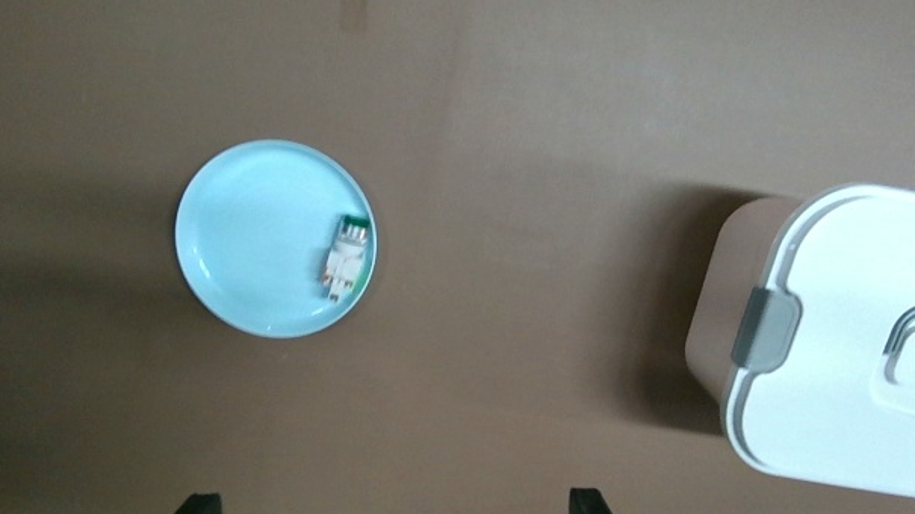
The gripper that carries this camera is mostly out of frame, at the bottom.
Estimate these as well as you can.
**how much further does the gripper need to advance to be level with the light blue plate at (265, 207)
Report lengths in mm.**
Along where the gripper points, the separation between its tips and the light blue plate at (265, 207) is 395 mm.

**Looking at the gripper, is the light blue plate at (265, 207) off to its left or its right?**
Measured against the claw, the light blue plate at (265, 207) lies left.

